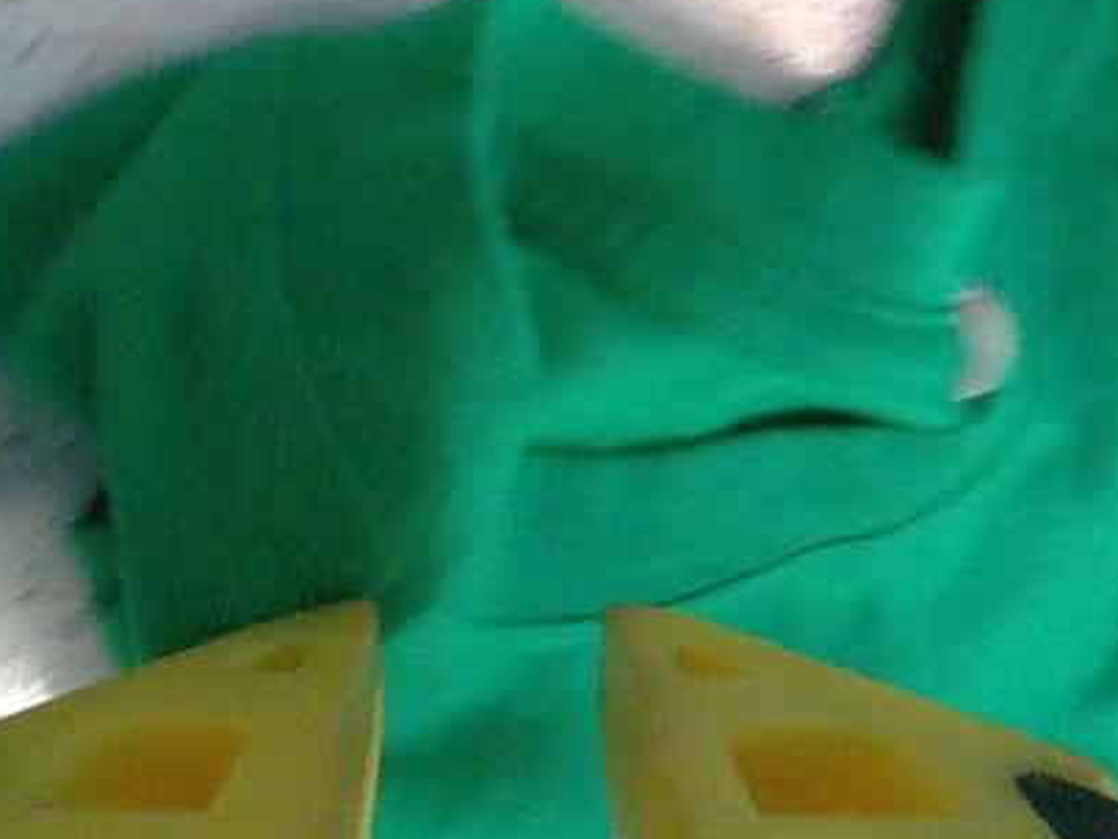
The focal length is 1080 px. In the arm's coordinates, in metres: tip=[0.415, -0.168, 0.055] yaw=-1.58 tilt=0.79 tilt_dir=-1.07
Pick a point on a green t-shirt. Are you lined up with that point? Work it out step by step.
Green t-shirt: pixel (698, 355)
Spot straight below the gripper: (447, 640)
Gap right in the picture ~ 0.046 m
Gap up in the picture ~ 0.018 m
Picture right, in the arm's axes = (cos(yaw), sin(yaw)) = (cos(-1.58), sin(-1.58)) = (-0.009, -1.000)
Picture up, in the arm's axes = (-sin(yaw), cos(yaw)) = (1.000, -0.009)
Move = gap right * picture right + gap up * picture up = 0.046 * (-0.009, -1.000) + 0.018 * (1.000, -0.009) = (0.018, -0.046) m
New position = tip + move = (0.415, -0.168) + (0.018, -0.046) = (0.433, -0.214) m
Distance to move = sqrt(0.018**2 + (-0.046)**2) = 0.049 m
Lined up (within 0.02 m)? 0.049 >= 0.02, so no
